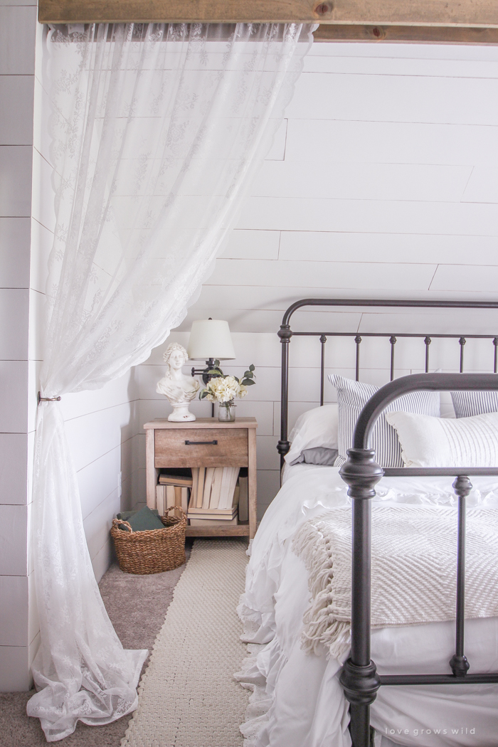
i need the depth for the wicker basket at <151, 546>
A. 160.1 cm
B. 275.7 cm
B
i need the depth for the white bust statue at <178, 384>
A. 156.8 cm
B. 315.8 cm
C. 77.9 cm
B
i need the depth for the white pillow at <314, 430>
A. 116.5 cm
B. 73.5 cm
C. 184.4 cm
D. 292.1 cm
D
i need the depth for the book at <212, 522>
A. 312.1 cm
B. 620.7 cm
A
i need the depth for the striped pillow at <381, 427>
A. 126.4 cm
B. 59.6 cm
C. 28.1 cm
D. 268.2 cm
D
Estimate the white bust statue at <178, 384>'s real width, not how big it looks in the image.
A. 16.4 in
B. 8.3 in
B
